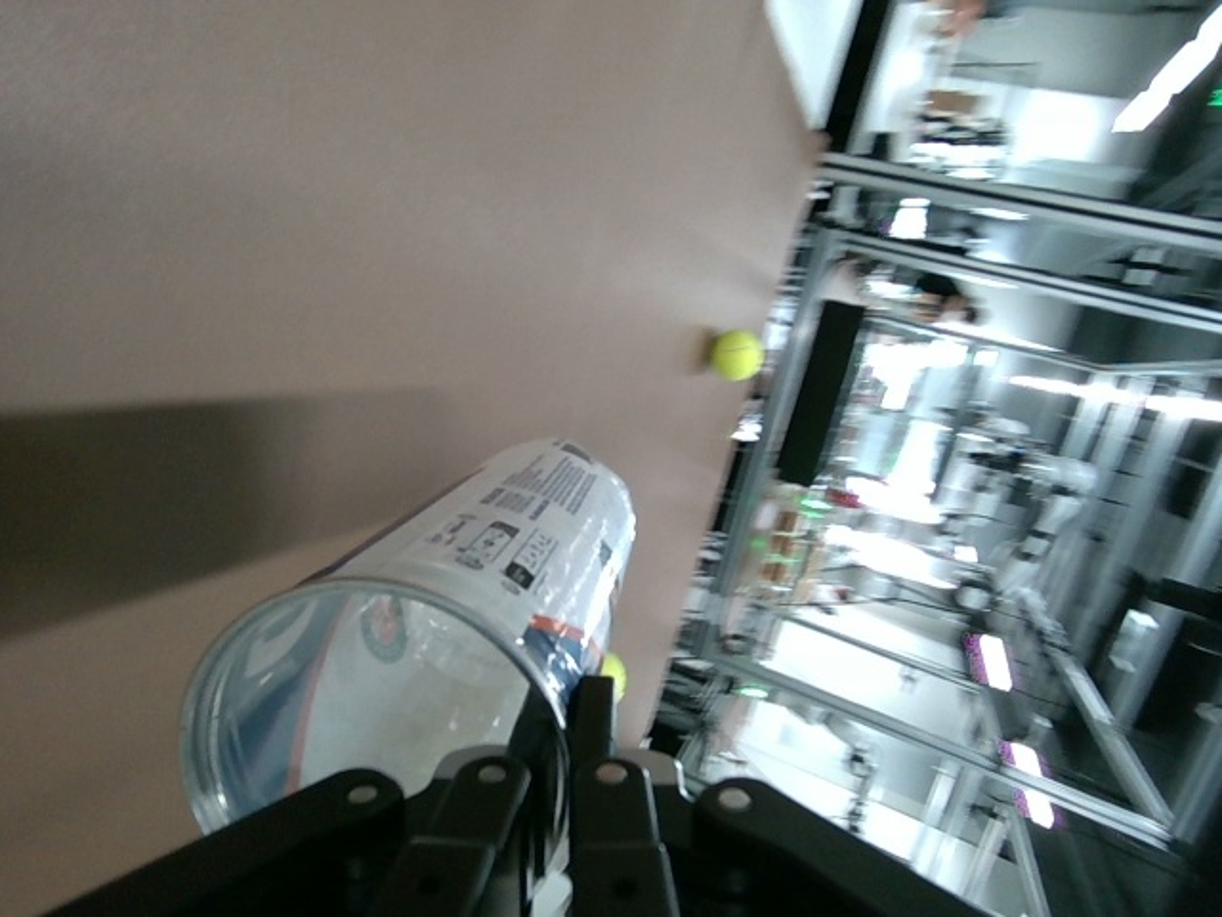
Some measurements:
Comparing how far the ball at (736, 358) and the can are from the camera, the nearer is the can.
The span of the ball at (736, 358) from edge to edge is 2.7 inches.
